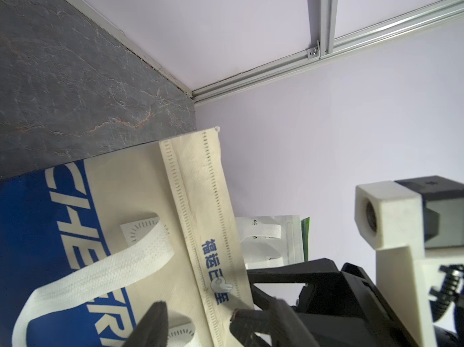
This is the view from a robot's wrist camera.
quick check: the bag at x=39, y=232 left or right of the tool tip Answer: The bag at x=39, y=232? left.
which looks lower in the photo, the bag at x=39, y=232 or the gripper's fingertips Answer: In the photo, the gripper's fingertips appear lower than the bag at x=39, y=232.
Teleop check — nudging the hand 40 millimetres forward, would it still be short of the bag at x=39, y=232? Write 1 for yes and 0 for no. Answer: 1
